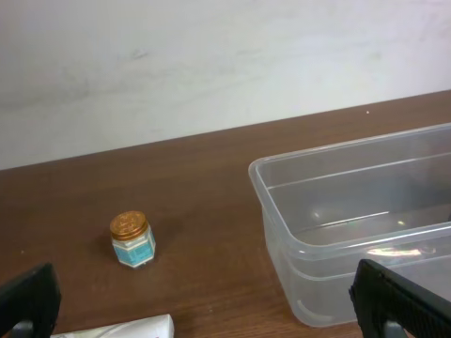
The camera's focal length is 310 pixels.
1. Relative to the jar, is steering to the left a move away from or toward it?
Toward
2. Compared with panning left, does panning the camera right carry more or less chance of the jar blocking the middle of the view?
Less
